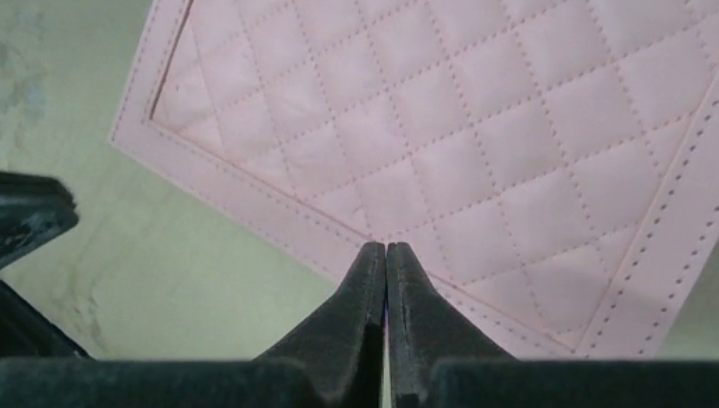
Where along the depth axis is the spot at x=53, y=227, counting from the camera? I need it in cm. Leave out the unit.
19.8
depth of the spot at x=470, y=126
I need it in cm. Leave out the unit.
19.5
Find the depth of the spot at x=159, y=32. I need it in cm. Leave out the unit.
25.5
Work out which of the spot at x=703, y=325 and the spot at x=66, y=202 is closer to the camera.
spot at x=66, y=202
Along the viewing direction, how far away is the spot at x=611, y=135? I need it in cm. Leave out the unit.
17.5
What's the camera depth reading for the spot at x=629, y=199? I need it in cm. Leave out the unit.
17.3
How far is the spot at x=703, y=325 located from the spot at x=53, y=227? I need it in cm. Leave out the unit.
26.0
